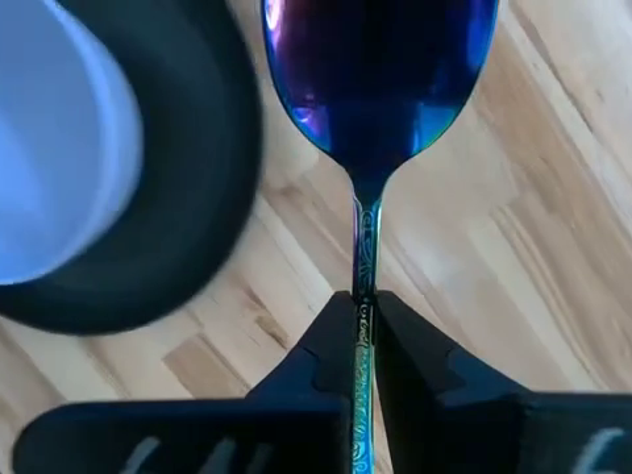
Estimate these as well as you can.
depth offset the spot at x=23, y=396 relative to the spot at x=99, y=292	0.052 m
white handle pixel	No white handle in this image
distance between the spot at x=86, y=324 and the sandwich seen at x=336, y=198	Not in this picture
